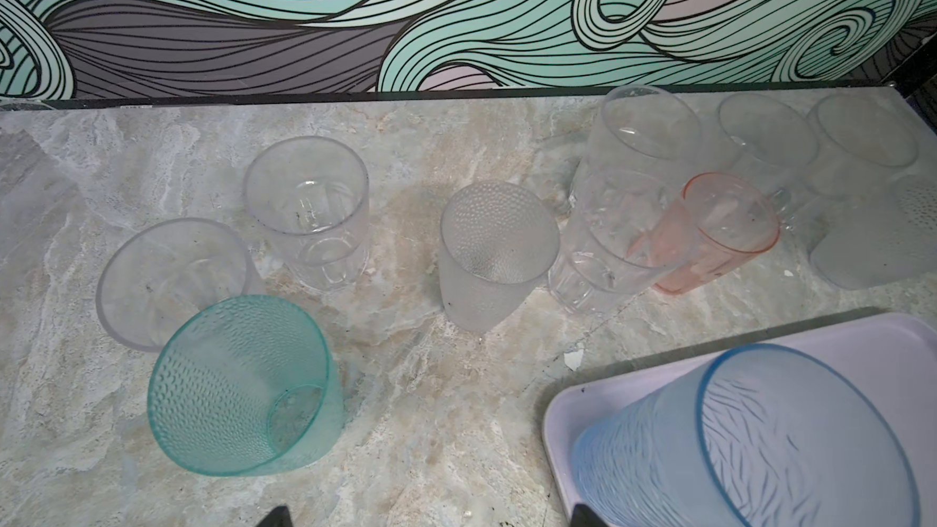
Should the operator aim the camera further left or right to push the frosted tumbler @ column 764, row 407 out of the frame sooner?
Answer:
left
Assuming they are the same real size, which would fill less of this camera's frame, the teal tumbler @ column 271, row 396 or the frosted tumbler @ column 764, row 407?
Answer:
the teal tumbler
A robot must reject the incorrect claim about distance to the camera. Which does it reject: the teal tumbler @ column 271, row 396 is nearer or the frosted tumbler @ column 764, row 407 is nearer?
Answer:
the teal tumbler is nearer
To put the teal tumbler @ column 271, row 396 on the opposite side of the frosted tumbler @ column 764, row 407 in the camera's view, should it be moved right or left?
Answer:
right
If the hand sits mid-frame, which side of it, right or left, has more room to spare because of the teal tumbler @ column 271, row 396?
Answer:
right
